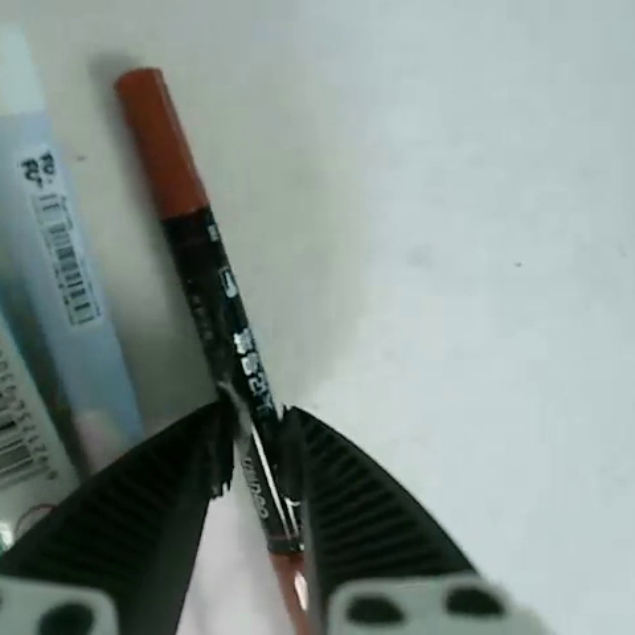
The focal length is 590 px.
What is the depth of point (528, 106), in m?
0.15
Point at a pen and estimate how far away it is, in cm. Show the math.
Location: (188, 221)
Endpoints: (205, 355), (253, 339)
Size in the image = √((253 − 205)² + (355 − 339)²) = 51 px
Physical size ≈ 1.2 cm
Depth = focal length × physical size / size in the image = 590 × 1.2 / 51 = 13.9 cm
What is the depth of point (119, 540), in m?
0.09
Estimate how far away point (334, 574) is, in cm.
8.6
